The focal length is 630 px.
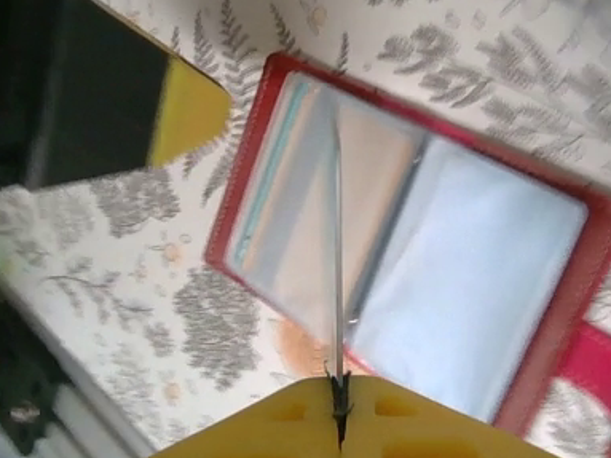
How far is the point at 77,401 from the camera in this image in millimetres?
389

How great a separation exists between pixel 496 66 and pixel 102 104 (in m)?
0.133

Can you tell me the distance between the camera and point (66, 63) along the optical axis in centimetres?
17.4

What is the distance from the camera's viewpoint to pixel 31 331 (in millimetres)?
412

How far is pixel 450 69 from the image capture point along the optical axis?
22.6cm

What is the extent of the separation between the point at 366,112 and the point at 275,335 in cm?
11.2

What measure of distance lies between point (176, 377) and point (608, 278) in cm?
22.0

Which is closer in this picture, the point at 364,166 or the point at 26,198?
the point at 364,166

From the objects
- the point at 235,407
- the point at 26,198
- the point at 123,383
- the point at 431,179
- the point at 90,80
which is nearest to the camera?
the point at 90,80

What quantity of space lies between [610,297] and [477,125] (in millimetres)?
73

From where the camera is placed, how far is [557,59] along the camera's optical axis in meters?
0.202

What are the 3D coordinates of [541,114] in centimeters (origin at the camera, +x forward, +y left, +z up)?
(20.7, -8.1, 3.9)

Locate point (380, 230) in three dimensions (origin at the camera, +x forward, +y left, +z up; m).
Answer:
(0.240, -0.029, 0.000)

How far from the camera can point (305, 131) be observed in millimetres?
255

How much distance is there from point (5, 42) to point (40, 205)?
24.5 cm

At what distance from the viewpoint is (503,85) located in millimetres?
214

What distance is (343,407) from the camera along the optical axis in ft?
0.268

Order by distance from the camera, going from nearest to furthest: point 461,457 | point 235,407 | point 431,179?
point 461,457 → point 431,179 → point 235,407

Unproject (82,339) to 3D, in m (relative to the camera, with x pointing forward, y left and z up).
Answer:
(0.381, 0.132, -0.064)

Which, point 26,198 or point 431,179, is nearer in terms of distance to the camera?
point 431,179

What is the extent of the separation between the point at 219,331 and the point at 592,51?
8.19 inches

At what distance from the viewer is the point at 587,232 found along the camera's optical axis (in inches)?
7.81
